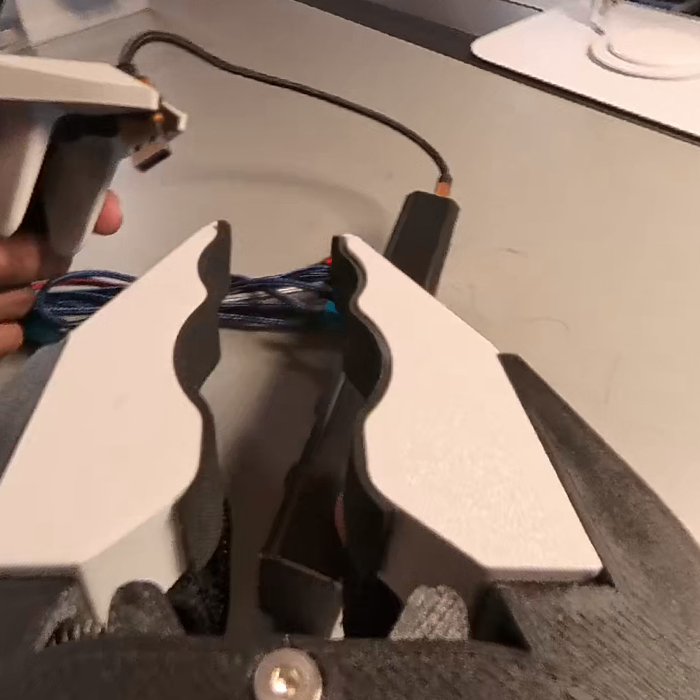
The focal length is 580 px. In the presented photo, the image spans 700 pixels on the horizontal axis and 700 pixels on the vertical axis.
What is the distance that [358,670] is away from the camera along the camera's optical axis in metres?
0.056

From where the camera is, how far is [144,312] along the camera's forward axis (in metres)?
0.099

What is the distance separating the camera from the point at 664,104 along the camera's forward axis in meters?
0.388

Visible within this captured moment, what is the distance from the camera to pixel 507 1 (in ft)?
1.735

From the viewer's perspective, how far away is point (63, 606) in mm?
60

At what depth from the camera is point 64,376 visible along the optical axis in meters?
0.085

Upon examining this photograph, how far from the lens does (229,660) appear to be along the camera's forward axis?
0.055 m

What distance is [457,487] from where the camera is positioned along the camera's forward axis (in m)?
0.078

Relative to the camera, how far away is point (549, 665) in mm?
63

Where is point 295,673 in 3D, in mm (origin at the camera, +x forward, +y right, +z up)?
(56, -6, -29)
